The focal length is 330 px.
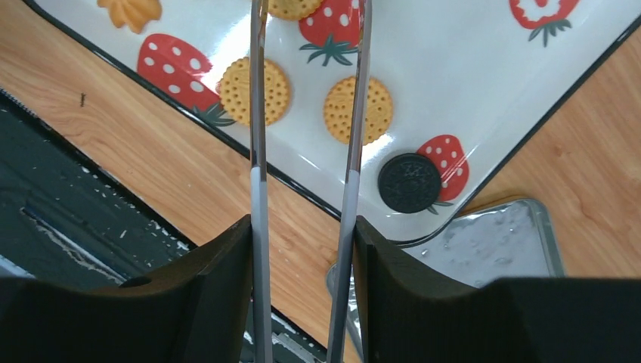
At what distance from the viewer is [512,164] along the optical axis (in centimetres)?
24.8

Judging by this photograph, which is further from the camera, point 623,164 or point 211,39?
point 623,164

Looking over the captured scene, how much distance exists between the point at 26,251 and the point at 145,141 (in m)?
0.152

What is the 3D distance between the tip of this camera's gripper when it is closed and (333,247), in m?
0.132

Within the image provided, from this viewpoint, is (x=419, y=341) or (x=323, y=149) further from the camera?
(x=323, y=149)

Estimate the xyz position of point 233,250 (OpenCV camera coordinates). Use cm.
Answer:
(-2.6, 2.2, 10.3)

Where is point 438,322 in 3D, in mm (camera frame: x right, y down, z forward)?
(18, 21, 48)

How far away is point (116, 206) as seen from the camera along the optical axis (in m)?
0.266

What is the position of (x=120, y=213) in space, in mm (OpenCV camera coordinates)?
(-164, 28, 268)

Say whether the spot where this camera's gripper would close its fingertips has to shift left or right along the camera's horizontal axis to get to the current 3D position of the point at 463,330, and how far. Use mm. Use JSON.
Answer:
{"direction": "right", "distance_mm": 25}

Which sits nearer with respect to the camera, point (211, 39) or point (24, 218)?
point (211, 39)

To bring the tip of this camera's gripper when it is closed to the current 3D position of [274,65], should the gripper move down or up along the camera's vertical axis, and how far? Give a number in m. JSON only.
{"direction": "up", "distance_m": 0.096}

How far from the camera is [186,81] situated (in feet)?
0.750

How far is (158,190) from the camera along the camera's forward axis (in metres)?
0.261

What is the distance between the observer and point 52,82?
23.6 centimetres

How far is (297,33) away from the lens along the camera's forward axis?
0.720ft

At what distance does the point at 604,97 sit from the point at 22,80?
423 millimetres

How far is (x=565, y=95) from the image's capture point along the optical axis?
0.215 m

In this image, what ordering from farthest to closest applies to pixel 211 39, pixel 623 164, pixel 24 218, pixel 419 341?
pixel 24 218 → pixel 623 164 → pixel 211 39 → pixel 419 341

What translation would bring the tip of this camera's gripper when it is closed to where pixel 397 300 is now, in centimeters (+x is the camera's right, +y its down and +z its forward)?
(2.2, 0.4, -8.5)

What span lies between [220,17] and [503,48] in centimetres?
19.3

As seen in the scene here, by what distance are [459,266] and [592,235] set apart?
0.111 meters

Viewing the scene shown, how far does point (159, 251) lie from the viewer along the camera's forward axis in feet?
0.914

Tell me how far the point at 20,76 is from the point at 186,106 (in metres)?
0.128

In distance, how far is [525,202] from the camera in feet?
0.819

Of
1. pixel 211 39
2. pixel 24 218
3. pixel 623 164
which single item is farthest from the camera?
pixel 24 218

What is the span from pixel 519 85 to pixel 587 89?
52 millimetres
